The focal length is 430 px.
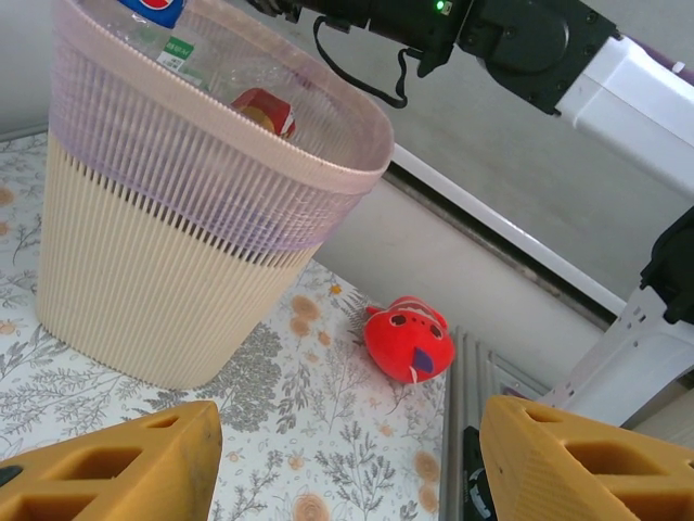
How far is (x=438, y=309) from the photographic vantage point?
0.854 meters

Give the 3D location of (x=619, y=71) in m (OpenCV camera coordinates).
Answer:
(0.169, -0.115, 0.257)

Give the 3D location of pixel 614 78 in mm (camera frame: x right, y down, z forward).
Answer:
(167, -112, 259)

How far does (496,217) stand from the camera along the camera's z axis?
73.9cm

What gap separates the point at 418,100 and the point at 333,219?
1.492ft

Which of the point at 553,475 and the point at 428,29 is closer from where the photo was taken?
the point at 553,475

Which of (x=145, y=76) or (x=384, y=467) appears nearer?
(x=145, y=76)

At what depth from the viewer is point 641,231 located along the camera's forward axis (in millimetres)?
698

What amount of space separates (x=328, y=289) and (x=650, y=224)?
536mm

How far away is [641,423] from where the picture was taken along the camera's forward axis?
31.01 inches

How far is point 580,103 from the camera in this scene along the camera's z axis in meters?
0.267

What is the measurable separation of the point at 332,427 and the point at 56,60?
430 mm

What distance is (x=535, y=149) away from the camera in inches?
26.66

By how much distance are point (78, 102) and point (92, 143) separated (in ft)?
0.083

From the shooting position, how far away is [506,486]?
3.17 inches

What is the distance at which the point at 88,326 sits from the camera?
377 mm

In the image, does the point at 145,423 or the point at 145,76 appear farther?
the point at 145,76

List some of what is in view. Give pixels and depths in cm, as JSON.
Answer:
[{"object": "red plush toy", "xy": [410, 339], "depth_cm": 56.4}]
